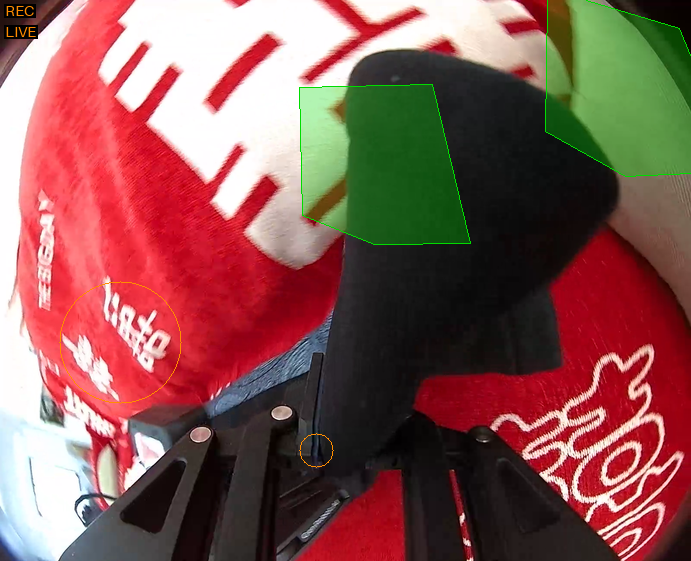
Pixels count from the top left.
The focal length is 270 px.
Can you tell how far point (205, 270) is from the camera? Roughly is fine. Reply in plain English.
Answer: The distance from the camera to point (205, 270) is 24 cm.
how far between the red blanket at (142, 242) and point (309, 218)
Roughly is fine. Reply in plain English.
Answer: In the real scene, the red blanket at (142, 242) and point (309, 218) are separated by 18 cm, point to point.
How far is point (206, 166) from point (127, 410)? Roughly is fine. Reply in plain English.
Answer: The direct distance between point (206, 166) and point (127, 410) works out to 77 cm.
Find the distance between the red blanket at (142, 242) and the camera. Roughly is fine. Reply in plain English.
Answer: Along the camera's viewing axis, the red blanket at (142, 242) is 22 cm out.
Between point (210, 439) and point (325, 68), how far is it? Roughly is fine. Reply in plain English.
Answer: The distance from point (325, 68) to point (210, 439) is 26 cm.
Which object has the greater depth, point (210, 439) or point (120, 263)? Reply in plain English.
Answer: Of point (210, 439) and point (120, 263), the one with the larger depth is point (120, 263).
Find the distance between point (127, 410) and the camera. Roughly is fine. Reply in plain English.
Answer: Point (127, 410) lies at roughly 51 cm from the camera.
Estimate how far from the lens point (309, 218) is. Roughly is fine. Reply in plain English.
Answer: Seen from the camera, point (309, 218) lies at a depth of 23 cm.
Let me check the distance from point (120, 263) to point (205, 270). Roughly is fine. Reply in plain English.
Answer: A string stretched from point (120, 263) to point (205, 270) would measure 13 cm.
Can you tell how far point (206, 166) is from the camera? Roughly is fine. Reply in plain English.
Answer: The camera sees point (206, 166) at a depth of 20 cm.
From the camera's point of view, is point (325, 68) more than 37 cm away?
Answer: Nope
